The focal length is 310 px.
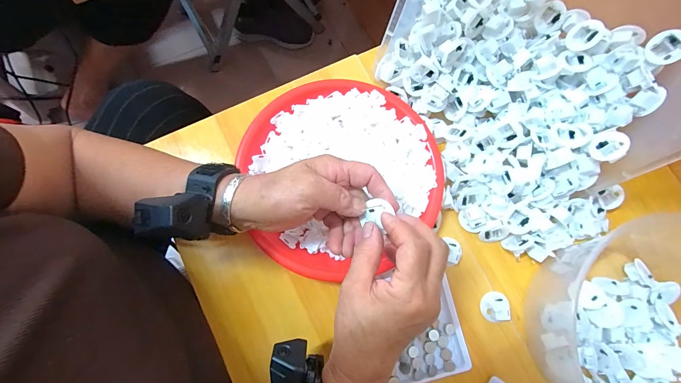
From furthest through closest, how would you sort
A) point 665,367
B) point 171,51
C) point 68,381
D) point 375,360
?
point 171,51
point 665,367
point 375,360
point 68,381

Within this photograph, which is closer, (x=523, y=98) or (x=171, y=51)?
(x=523, y=98)

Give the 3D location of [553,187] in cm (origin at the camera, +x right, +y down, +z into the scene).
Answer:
(23.9, -0.4, 34.6)

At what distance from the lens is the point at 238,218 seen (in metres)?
0.268

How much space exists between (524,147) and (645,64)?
0.460 feet

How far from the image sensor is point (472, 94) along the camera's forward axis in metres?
0.359

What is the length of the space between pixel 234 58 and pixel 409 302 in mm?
931

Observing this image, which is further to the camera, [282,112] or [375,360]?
[282,112]

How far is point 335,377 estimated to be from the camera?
242 mm

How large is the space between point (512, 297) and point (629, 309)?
4.73 inches

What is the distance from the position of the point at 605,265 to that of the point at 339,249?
0.328 meters

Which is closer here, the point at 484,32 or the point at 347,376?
the point at 347,376

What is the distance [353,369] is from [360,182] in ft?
0.485

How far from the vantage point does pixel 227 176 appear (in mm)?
270

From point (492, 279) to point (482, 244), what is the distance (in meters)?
0.041

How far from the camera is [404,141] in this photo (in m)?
0.364

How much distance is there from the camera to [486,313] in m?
0.345

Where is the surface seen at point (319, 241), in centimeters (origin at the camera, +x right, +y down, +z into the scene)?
(-2.4, 5.6, 34.3)

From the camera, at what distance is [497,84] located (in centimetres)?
36.0

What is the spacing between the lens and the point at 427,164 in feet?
1.163

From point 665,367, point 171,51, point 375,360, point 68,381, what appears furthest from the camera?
point 171,51

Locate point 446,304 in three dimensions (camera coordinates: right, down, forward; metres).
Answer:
(0.118, 0.125, 0.342)

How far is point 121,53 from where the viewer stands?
681 mm
